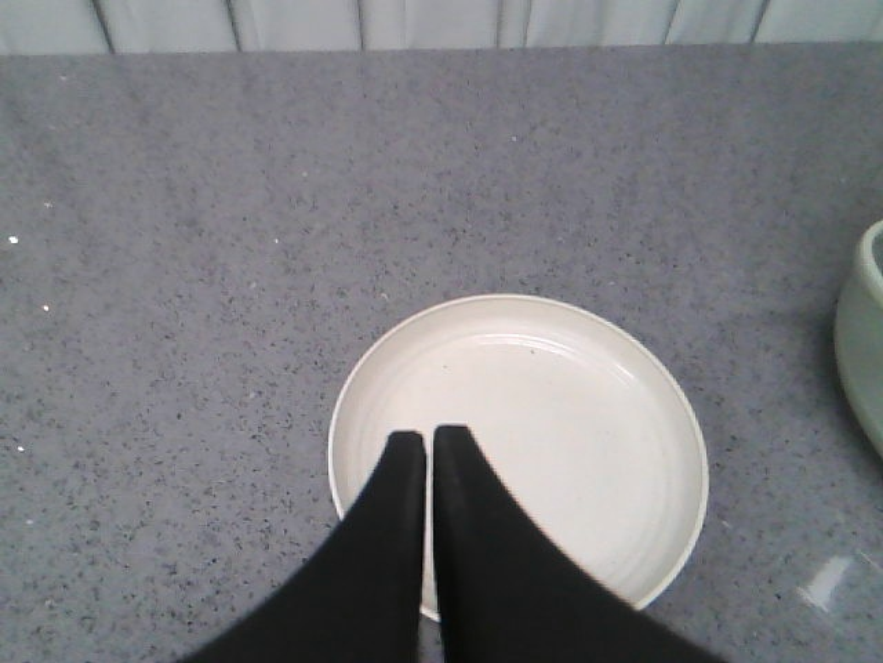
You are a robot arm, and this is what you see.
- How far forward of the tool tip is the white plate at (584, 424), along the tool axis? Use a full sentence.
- Projected onto the approach axis, the distance from the fingertips to the white plate at (584, 424) comes to 23.3 cm.
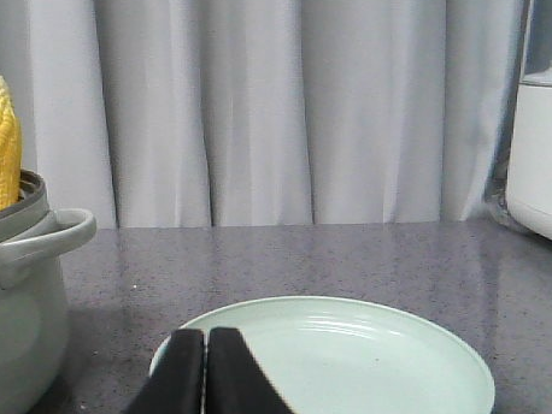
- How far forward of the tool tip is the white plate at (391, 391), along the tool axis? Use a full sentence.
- Projected onto the approach axis, the distance from the fingertips to the white plate at (391, 391) comes to 19.9 cm.
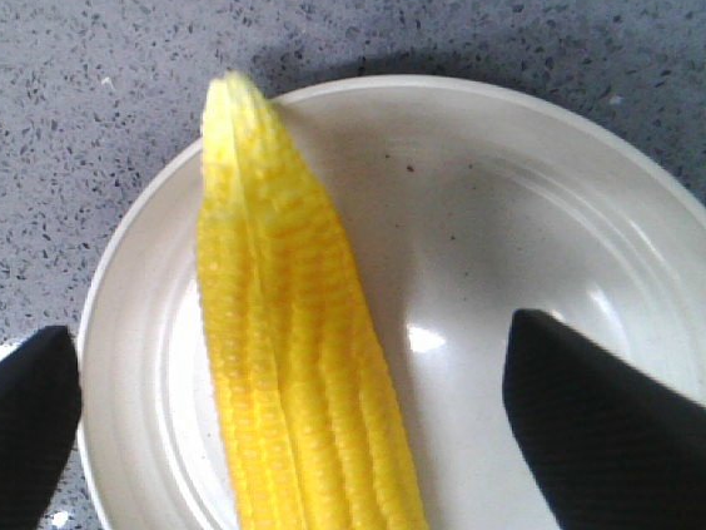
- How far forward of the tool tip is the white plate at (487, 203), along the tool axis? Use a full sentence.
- Projected onto the approach axis, the distance from the fingertips to the white plate at (487, 203) comes to 6.5 cm.
